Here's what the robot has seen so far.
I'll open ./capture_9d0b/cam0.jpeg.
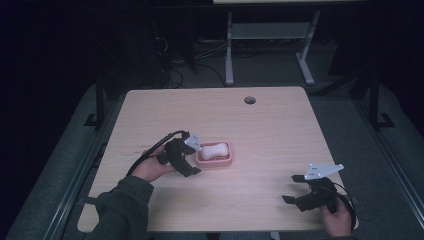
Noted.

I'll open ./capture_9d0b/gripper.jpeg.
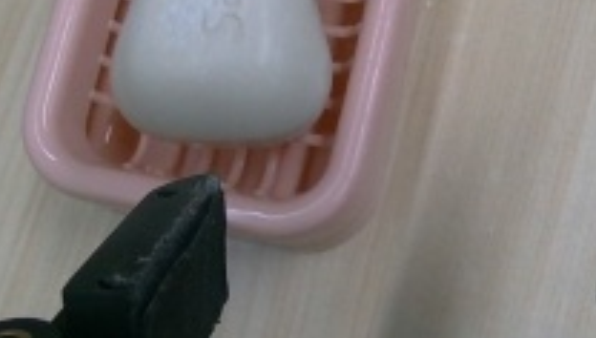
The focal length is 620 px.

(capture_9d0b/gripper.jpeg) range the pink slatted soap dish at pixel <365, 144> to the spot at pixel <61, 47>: 7.9 cm
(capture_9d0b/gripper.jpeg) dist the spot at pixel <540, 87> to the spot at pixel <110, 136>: 11.7 cm
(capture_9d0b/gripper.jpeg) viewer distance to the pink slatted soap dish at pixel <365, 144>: 14.0 cm
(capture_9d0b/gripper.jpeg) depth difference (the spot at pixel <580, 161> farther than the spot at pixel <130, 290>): 9.1 cm
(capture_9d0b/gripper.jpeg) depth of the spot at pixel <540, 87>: 16.5 cm
